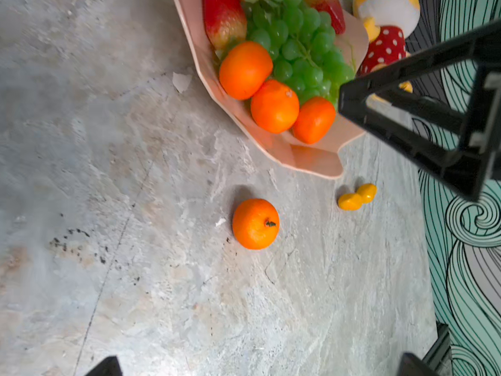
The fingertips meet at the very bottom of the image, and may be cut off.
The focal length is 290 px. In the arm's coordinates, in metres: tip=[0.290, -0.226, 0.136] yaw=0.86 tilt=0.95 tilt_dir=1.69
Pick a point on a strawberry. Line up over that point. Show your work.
Strawberry: pixel (225, 19)
Where the gripper would land: (120, 316)
Gap right in the image ≈ 0.046 m
Gap up in the image ≈ 0.203 m
Image right, in the arm's axes = (cos(yaw), sin(yaw)) = (cos(0.86), sin(0.86)) = (0.652, 0.758)
Image up, in the arm's axes = (-sin(yaw), cos(yaw)) = (-0.758, 0.652)
Move = gap right × image right + gap up × image up = 0.046 × (0.652, 0.758) + 0.203 × (-0.758, 0.652) = (-0.124, 0.167) m
Target = tip + move = (0.290, -0.226) + (-0.124, 0.167) = (0.166, -0.059) m
Distance to move = √((-0.124)² + 0.167²) = 0.208 m
Already lined up (within 0.02 m)? 0.208 ≥ 0.02, so no
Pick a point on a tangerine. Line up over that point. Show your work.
Tangerine: pixel (245, 70)
Where the gripper would land: (120, 316)
Gap right in the image ≈ 0.055 m
Gap up in the image ≈ 0.161 m
Image right, in the arm's axes = (cos(yaw), sin(yaw)) = (cos(0.86), sin(0.86)) = (0.652, 0.758)
Image up, in the arm's axes = (-sin(yaw), cos(yaw)) = (-0.758, 0.652)
Move = gap right × image right + gap up × image up = 0.055 × (0.652, 0.758) + 0.161 × (-0.758, 0.652) = (-0.086, 0.147) m
Target = tip + move = (0.290, -0.226) + (-0.086, 0.147) = (0.204, -0.079) m
Distance to move = √((-0.086)² + 0.147²) = 0.170 m
Already lined up (within 0.02 m)? 0.170 ≥ 0.02, so no
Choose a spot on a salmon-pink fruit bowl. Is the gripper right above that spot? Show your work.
Salmon-pink fruit bowl: pixel (314, 159)
Where the gripper would land: (120, 316)
Gap right in the image ≈ 0.142 m
Gap up in the image ≈ 0.117 m
Image right, in the arm's axes = (cos(yaw), sin(yaw)) = (cos(0.86), sin(0.86)) = (0.652, 0.758)
Image up, in the arm's axes = (-sin(yaw), cos(yaw)) = (-0.758, 0.652)
Move = gap right × image right + gap up × image up = 0.142 × (0.652, 0.758) + 0.117 × (-0.758, 0.652) = (0.004, 0.184) m
Target = tip + move = (0.290, -0.226) + (0.004, 0.184) = (0.294, -0.042) m
Distance to move = √(0.004² + 0.184²) = 0.184 m
Lined up (within 0.02 m)? 0.184 ≥ 0.02, so no
